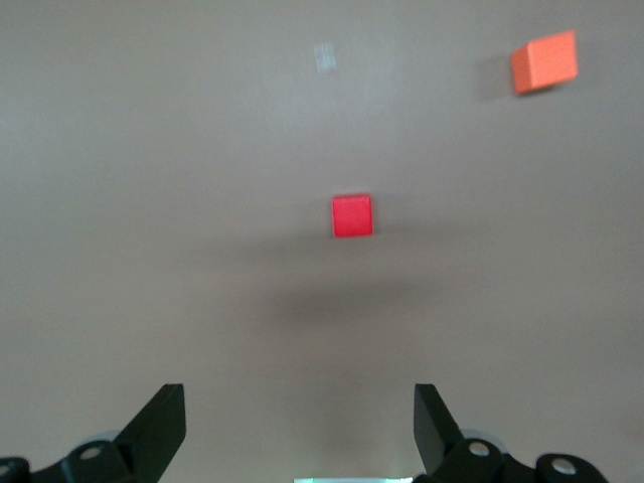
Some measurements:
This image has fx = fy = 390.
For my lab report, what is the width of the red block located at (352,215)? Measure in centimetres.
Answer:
Probably around 5.1 centimetres.
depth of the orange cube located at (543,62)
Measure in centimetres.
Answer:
The orange cube located at (543,62) sits about 43.5 centimetres away.
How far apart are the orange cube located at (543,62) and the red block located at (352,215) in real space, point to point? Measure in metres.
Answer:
Roughly 0.276 metres.
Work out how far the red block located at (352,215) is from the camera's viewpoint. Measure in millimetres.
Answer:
Around 488 millimetres.
